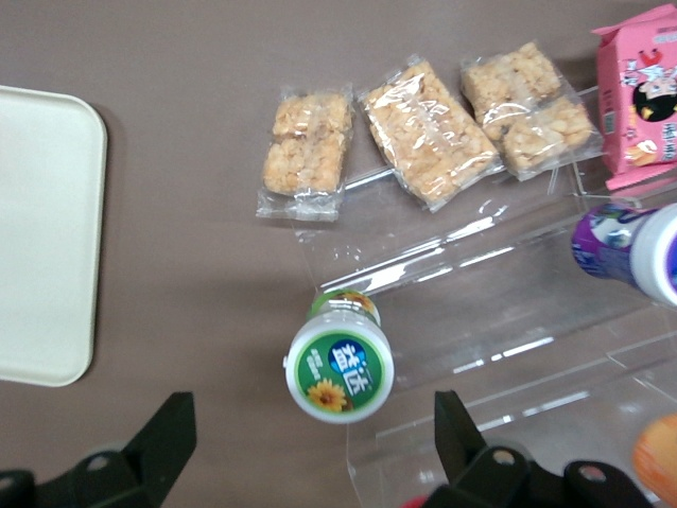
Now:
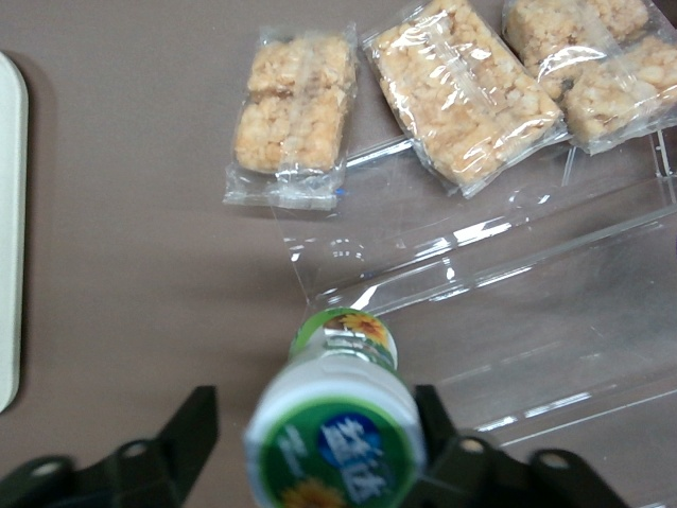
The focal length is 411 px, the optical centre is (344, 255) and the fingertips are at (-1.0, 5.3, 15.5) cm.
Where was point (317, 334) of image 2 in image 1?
[325, 304]
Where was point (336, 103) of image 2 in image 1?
[338, 144]
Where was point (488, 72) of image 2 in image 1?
[447, 122]
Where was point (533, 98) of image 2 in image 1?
[477, 141]
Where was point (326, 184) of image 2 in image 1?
[330, 202]
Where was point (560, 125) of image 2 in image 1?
[497, 161]
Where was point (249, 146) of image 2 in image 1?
[274, 175]
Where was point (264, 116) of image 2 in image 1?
[285, 153]
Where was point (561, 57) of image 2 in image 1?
[499, 111]
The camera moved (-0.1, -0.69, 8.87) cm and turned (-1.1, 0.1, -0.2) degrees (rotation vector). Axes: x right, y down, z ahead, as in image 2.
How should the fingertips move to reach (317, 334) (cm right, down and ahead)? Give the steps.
Match in image 1: (325, 304)
Lens distortion: small
Without the rotation = (325, 304) rotated by (1.1, -0.1, 0.2) degrees = (324, 296)
Parallax in y = 296 - 334 = -38 px
Pixels from centre = 296 - 255 = 41 px
Depth = (focal length * move down - pixels from centre * move ahead) / parallax = (411 * (-0.69) - 41 * 8.87) / (-38) = (-283.59 - 363.67) / (-38) = -647.26 / (-38) = 17.0 cm
Right of the camera = (x - centre x) * depth / focal length = (317 - 344) * 17.0 / 411 = -1.1 cm
Down from the camera = (y - centre y) * depth / focal length = (334 - 255) * 17.0 / 411 = 3.3 cm
Offset = (right, down, depth) - fingertips = (-1.1, 3.3, 17.0) - (-1.0, 5.3, 15.5) = (-0.1, -2.0, 1.5) cm
Would closing now pinch that exact spot? no
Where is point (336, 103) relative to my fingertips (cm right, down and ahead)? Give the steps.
Match in image 1: (338, 144)
Lens distortion: small
Without the rotation = (338, 144) rotated by (1.1, -0.1, 0.2) degrees = (338, 135)
Parallax in y = 135 - 103 = 32 px
Pixels from centre = 135 - 255 = -120 px
Depth = (focal length * move down - pixels from centre * move ahead) / parallax = (411 * (-0.69) - (-120) * 8.87) / 32 = (-283.59 - (-1064.4)) / 32 = 780.81 / 32 = 24.4 cm
Right of the camera = (x - centre x) * depth / focal length = (336 - 344) * 24.4 / 411 = -0.5 cm
Down from the camera = (y - centre y) * depth / focal length = (103 - 255) * 24.4 / 411 = -9.0 cm
Offset = (right, down, depth) - fingertips = (-0.5, -9.0, 24.4) - (-1.0, 5.3, 15.5) = (0.5, -14.3, 8.9) cm
Would closing now pinch that exact spot? no
